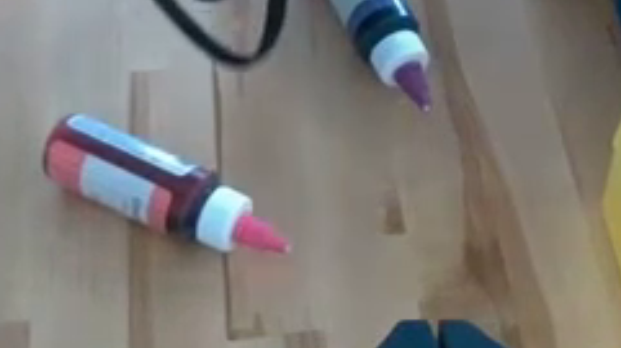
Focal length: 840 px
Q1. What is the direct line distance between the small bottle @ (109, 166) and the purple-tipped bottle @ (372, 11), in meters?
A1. 0.151 m

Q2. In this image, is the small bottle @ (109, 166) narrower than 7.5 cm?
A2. yes

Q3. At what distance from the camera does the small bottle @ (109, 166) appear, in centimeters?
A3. 37.3 cm

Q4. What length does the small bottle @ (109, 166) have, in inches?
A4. 4.7 in

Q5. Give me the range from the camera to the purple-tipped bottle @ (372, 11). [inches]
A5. 16.7 in

